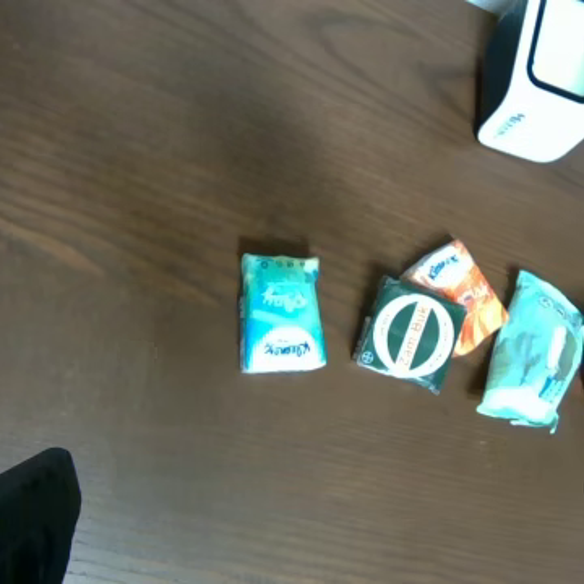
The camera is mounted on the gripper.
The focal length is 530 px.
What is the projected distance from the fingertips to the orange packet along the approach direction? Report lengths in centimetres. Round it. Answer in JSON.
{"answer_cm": 29}
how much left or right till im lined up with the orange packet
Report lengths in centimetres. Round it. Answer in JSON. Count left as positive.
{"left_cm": -9}
